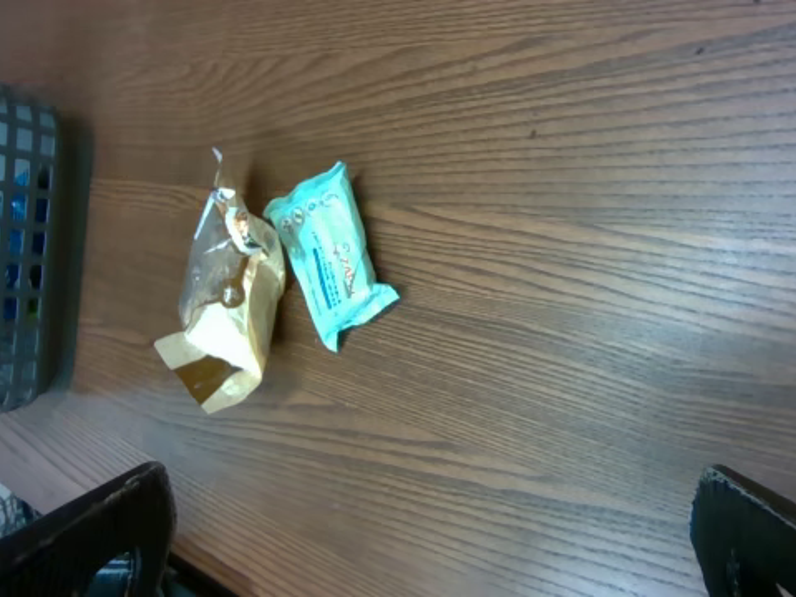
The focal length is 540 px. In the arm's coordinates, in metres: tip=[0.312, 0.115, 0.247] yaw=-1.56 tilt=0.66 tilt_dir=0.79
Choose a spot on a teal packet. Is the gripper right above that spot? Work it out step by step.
Teal packet: pixel (314, 216)
Spot straight below the gripper: (639, 364)
Error right in the picture ≈ -0.228 m
Error up in the picture ≈ 0.102 m
Picture right, in the arm's axes = (cos(yaw), sin(yaw)) = (cos(-1.56), sin(-1.56)) = (0.011, -1.000)
Picture up, in the arm's axes = (-sin(yaw), cos(yaw)) = (1.000, 0.011)
Move = error right × picture right + error up × picture up = -0.228 × (0.011, -1.000) + 0.102 × (1.000, 0.011) = (0.099, 0.229) m
Target = tip + move = (0.312, 0.115) + (0.099, 0.229) = (0.411, 0.344) m
Distance to move = √(0.099² + 0.229²) = 0.249 m
Lined up (within 0.02 m)? 0.249 ≥ 0.02, so no
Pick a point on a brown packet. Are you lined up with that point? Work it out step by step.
Brown packet: pixel (214, 354)
Spot straight below the gripper: (639, 364)
Error right in the picture ≈ -0.299 m
Error up in the picture ≈ -0.003 m
Picture right, in the arm's axes = (cos(yaw), sin(yaw)) = (cos(-1.56), sin(-1.56)) = (0.011, -1.000)
Picture up, in the arm's axes = (-sin(yaw), cos(yaw)) = (1.000, 0.011)
Move = error right × picture right + error up × picture up = -0.299 × (0.011, -1.000) + (-0.003) × (1.000, 0.011) = (-0.006, 0.299) m
Target = tip + move = (0.312, 0.115) + (-0.006, 0.299) = (0.306, 0.414) m
Distance to move = √((-0.006)² + 0.299²) = 0.299 m
Lined up (within 0.02 m)? 0.299 ≥ 0.02, so no
